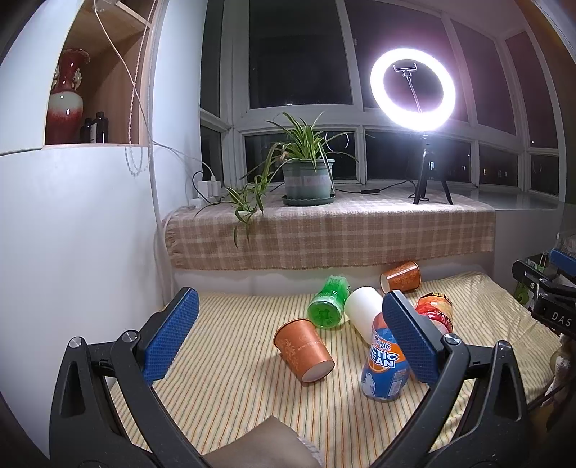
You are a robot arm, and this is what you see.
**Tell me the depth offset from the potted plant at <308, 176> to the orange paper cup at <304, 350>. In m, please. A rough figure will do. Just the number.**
-0.28

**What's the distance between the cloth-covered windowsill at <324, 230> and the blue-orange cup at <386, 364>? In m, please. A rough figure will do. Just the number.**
0.33

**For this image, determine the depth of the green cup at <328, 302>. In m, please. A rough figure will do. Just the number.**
0.37

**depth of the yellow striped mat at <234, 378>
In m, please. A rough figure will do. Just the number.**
0.28

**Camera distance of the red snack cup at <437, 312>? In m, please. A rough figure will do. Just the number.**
0.26

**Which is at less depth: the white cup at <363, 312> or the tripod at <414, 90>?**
white cup

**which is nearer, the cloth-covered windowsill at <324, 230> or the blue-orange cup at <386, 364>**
blue-orange cup

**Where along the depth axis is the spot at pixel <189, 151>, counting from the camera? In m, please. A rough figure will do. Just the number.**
0.67

